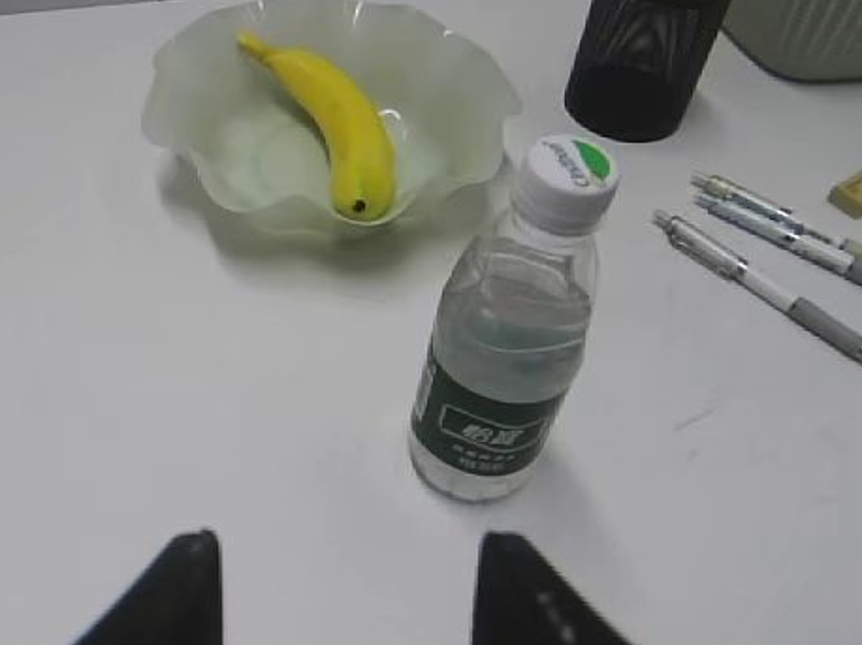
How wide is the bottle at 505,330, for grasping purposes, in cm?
5 cm
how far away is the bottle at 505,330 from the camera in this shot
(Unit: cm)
33 cm
